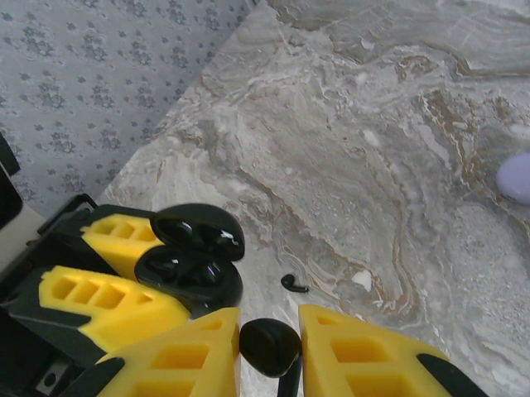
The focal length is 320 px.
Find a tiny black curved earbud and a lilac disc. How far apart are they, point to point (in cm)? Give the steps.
Tiny black curved earbud: pixel (287, 280), depth ≈ 36.1 cm
Lilac disc: pixel (512, 179), depth ≈ 29.1 cm
Gap across the image ≈ 22.7 cm
Depth gap = 36.1 − 29.1 = 7.0 cm
Total distance = √(gap across the image² + depth gap²) = √(22.7² + 7.0²) = 23.8 cm
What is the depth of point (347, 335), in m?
0.071
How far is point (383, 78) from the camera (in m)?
0.441
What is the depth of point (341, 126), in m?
0.436
